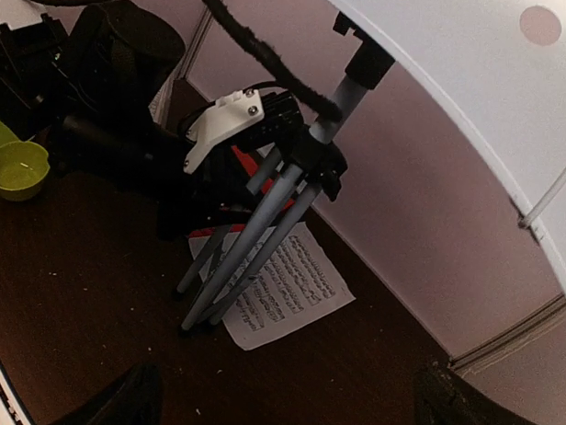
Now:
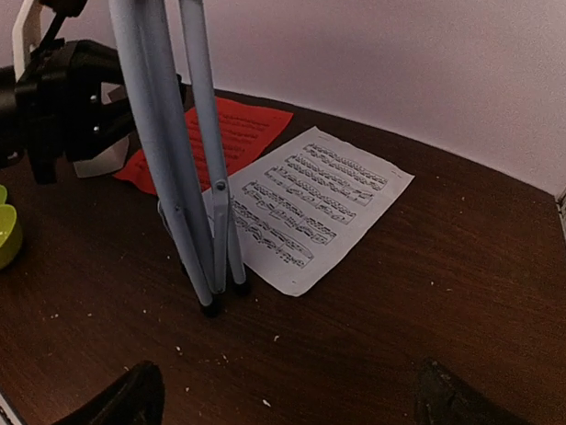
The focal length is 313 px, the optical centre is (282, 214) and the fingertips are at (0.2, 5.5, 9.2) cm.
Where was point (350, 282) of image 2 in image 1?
[280, 356]
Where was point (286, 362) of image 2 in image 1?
[219, 390]
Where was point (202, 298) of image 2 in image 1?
[185, 324]
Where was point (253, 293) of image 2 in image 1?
[214, 333]
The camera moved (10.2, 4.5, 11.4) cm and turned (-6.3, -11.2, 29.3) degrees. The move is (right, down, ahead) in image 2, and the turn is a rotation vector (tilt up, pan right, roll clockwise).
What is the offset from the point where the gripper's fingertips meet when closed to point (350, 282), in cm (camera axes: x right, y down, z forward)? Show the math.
Match in image 1: (280, 356)
Lens distortion: too large to triangulate
Estimated depth ≈ 34.6 cm
Right of the camera ≈ 7.8 cm
Down from the camera ≈ 7.8 cm
Offset = (right, down, depth) − fingertips = (7.8, 7.8, 34.6) − (0.2, 5.5, 9.2) = (7.6, 2.3, 25.4) cm
Between the fingers? no
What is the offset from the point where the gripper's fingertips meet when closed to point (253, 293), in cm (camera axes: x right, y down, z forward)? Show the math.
Match in image 1: (214, 333)
Lens distortion: small
Corrected for the turn = (214, 333) rotated by (6.3, 11.2, -29.3) degrees = (330, 298)
Disparity in x = 330 − 253 = 77 px
Pixels from centre = 330 − 282 = 48 px
Depth = (focal length × move right − pixels from centre × move ahead) ÷ disparity = (313 × 10.2 − 48 × 11.4) ÷ 77 = (3192.6 − 547.2) ÷ 77 = 2645.4 ÷ 77 = 34.4 cm
Right of the camera ≈ -3.3 cm
Down from the camera ≈ 9.0 cm
Offset = (right, down, depth) − fingertips = (-3.3, 9.0, 34.4) − (0.2, 5.5, 9.2) = (-3.5, 3.5, 25.2) cm
Between the fingers? no
